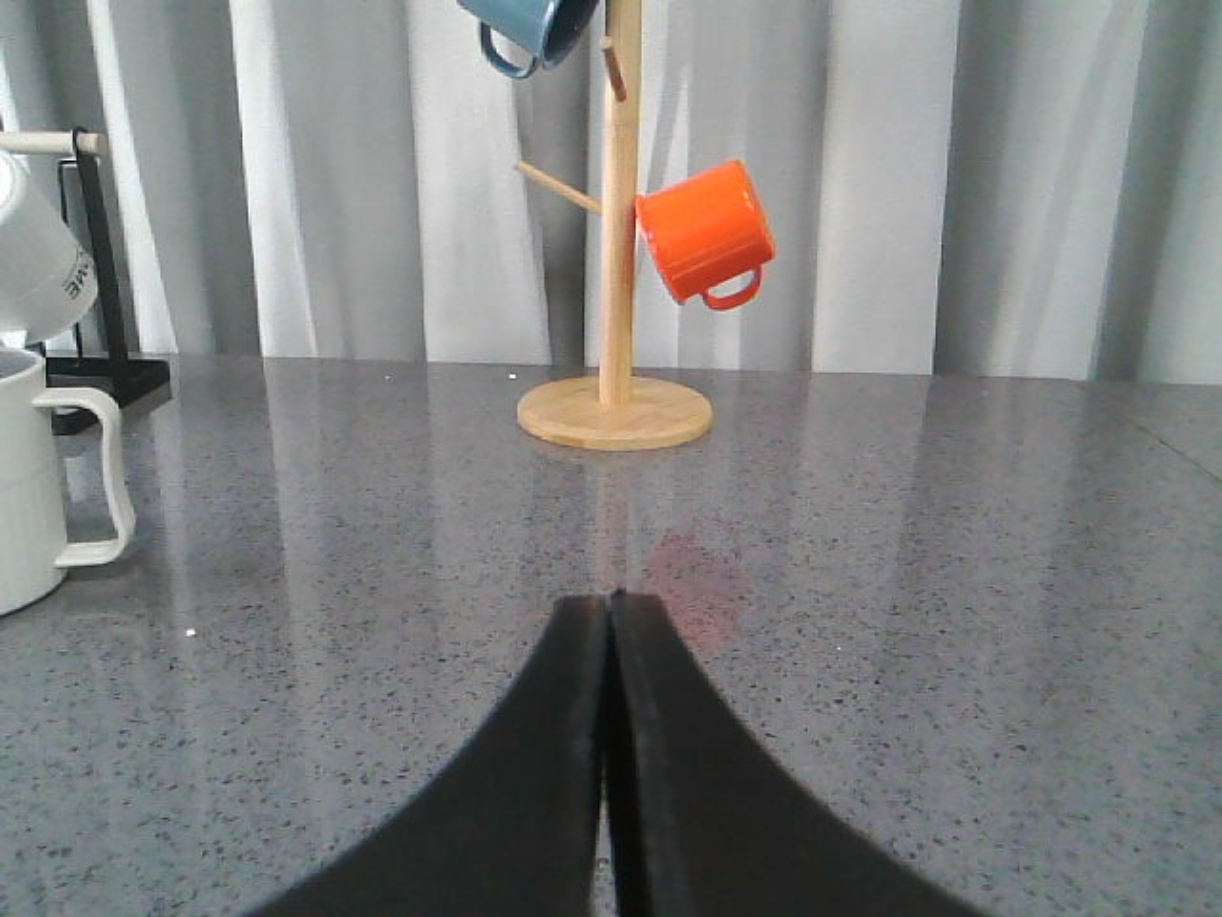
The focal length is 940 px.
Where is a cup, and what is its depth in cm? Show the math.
Position in the image: (707, 230)
Edges: (656, 263), (767, 221)
Apparent size = √((767 - 656)² + (263 - 221)²) = 119 px
Physical size ≈ 7.0 cm
Distance from the camera = focal length · physical size / apparent size = 940 · 7.0 / 119 = 55.3 cm
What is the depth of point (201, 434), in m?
0.59
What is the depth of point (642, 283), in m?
0.74
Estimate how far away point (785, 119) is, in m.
0.71
